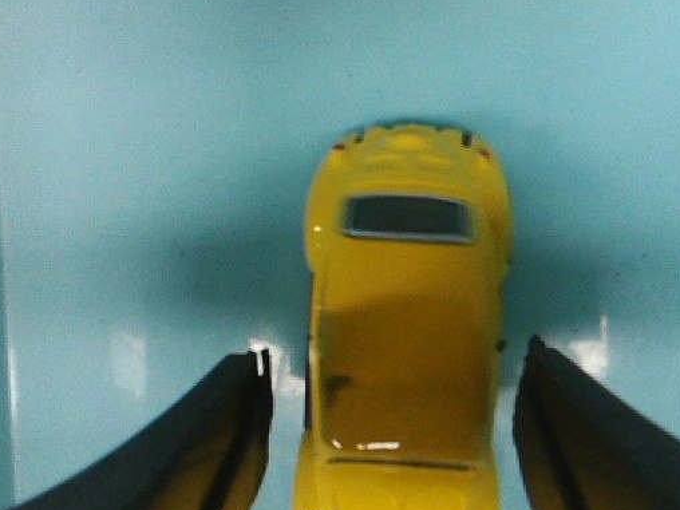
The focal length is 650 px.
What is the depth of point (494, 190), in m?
0.142
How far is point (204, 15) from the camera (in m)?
0.156
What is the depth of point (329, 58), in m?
0.157
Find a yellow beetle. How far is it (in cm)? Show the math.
Location: (407, 220)
Edges: (310, 349), (498, 358)
Span in pixels = √((498 - 310)² + (358 - 349)²) = 188 px
Actual span ≈ 3.6 cm
Distance from the camera = focal length · actual span / span in pixels = 650 · 3.6 / 188 = 12.4 cm
